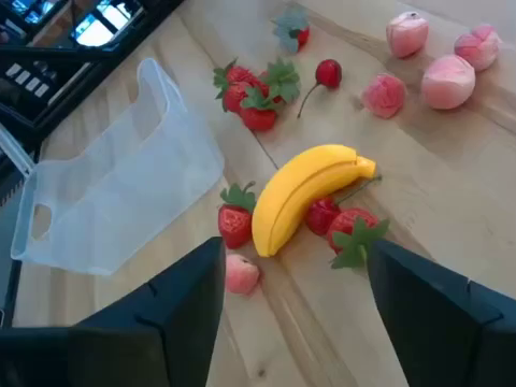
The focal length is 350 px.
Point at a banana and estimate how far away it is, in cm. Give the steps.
Pixel: (325, 168)
Edge pixels: (253, 230), (354, 150)
Apparent span = sqrt((354 - 253)**2 + (230 - 150)**2) = 129 px
Actual span ~ 8.5 cm
Distance from the camera = focal length * actual span / apparent span = 350 * 8.5 / 129 = 23.1 cm
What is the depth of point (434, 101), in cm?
22.0
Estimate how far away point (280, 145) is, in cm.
30.2
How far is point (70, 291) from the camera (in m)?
0.371
